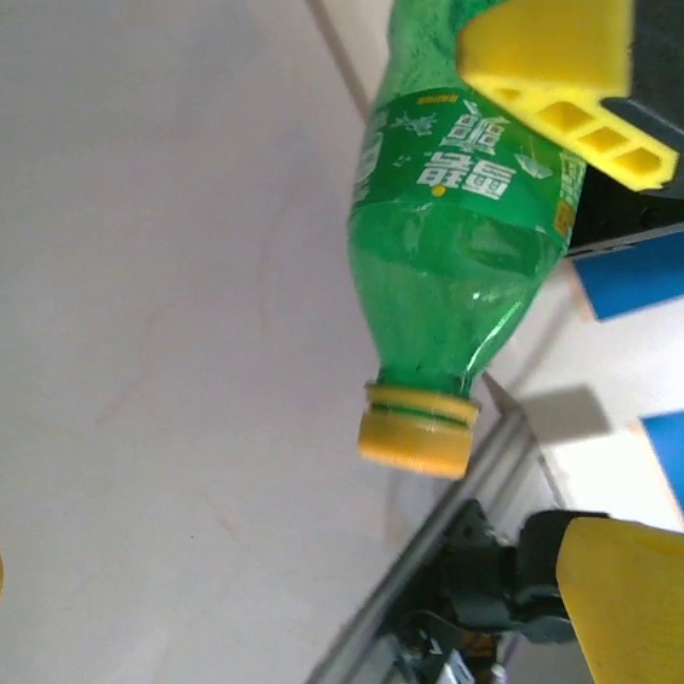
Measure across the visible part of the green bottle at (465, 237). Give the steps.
True size ≈ 5.6 cm
Edge pixels: (352, 213), (560, 257)
Size in pixels = √((560 − 352)² + (257 − 213)²) = 213 px
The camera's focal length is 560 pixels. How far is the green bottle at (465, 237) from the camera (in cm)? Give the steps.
Depth = focal length × true size ÷ size in pixels = 560 × 5.6 ÷ 213 = 14.7 cm
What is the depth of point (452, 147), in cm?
14.5
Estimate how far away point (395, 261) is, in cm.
14.9
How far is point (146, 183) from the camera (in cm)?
40.2
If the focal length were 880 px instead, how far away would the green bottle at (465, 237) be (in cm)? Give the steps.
Depth = focal length × true size ÷ size in pixels = 880 × 5.6 ÷ 213 = 23.1 cm
